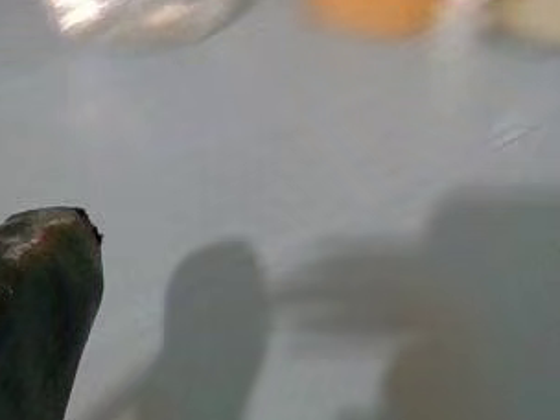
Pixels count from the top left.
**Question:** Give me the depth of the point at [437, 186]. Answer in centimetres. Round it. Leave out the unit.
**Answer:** 19

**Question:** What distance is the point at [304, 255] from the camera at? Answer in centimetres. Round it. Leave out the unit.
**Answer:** 17

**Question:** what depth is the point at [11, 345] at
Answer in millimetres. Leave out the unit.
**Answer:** 73

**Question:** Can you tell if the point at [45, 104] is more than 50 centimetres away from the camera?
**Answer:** No.

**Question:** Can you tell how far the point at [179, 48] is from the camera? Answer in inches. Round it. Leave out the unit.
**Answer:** 10

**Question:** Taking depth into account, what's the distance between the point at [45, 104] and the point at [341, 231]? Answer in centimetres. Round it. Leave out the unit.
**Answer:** 10

